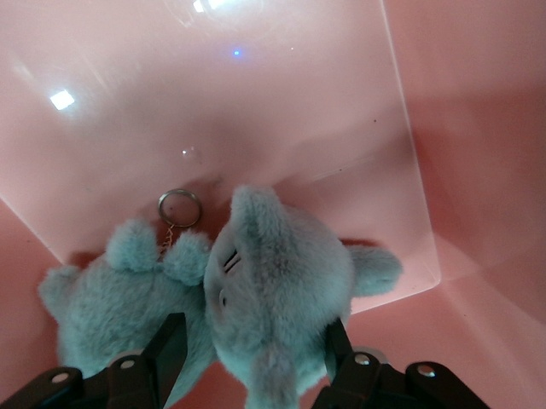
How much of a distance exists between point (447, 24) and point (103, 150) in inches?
6.30

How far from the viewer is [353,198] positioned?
18.9cm

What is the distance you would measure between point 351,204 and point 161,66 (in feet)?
0.399

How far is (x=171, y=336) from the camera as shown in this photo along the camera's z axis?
0.445 feet

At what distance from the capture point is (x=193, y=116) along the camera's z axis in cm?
16.3

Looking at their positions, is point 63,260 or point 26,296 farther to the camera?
point 63,260

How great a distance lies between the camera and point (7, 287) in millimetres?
172

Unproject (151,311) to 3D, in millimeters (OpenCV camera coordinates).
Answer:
(-55, 47, 147)

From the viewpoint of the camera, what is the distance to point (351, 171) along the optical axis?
181 mm

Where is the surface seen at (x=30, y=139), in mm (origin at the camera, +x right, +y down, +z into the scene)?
(-123, -34, 164)

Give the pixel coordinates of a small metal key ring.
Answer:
[181,206]

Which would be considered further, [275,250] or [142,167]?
[142,167]

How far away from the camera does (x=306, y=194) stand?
0.611ft

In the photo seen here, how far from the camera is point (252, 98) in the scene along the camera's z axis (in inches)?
6.29

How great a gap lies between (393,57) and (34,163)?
7.37 inches

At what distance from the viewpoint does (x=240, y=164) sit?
17.6cm

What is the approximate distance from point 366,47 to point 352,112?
3.0 cm

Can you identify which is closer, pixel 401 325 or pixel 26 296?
pixel 26 296
